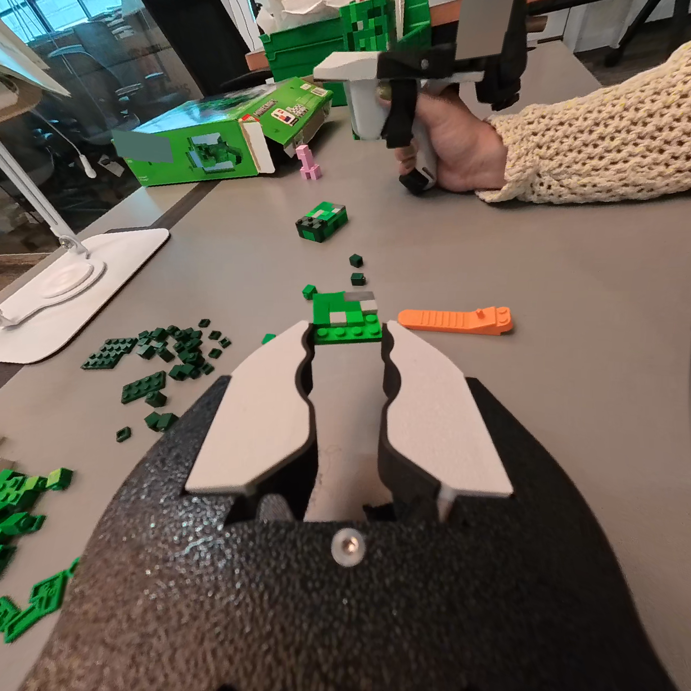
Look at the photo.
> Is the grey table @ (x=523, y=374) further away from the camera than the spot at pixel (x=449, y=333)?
No.
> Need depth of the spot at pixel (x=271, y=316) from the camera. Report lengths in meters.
~0.250 m.
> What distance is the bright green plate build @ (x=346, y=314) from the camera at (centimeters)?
~14.3 cm.
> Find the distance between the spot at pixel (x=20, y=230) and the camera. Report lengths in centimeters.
~251.3 cm.
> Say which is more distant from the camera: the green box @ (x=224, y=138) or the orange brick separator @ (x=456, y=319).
The green box.
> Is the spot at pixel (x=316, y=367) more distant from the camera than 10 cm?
Yes.
